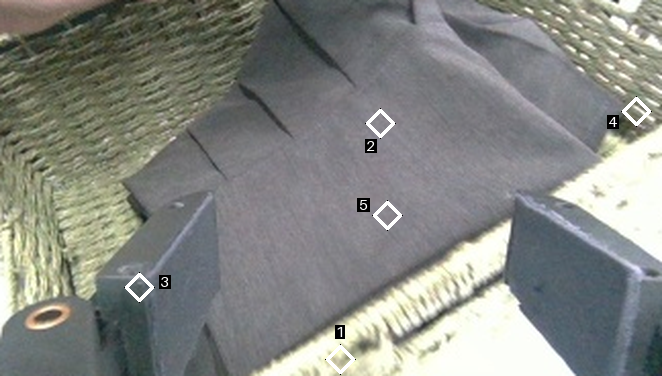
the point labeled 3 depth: 6.6 centimeters
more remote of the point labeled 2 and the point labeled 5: the point labeled 2
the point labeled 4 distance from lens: 28.3 centimeters
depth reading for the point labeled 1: 12.7 centimeters
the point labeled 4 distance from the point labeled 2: 16.9 centimeters
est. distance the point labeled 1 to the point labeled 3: 7.7 centimeters
